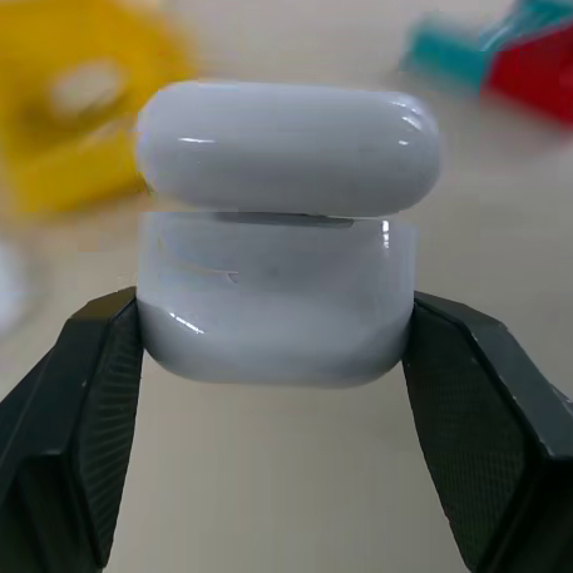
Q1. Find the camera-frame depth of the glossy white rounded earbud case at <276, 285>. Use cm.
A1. 8.6

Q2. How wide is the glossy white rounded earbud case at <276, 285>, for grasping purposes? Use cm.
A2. 4.9

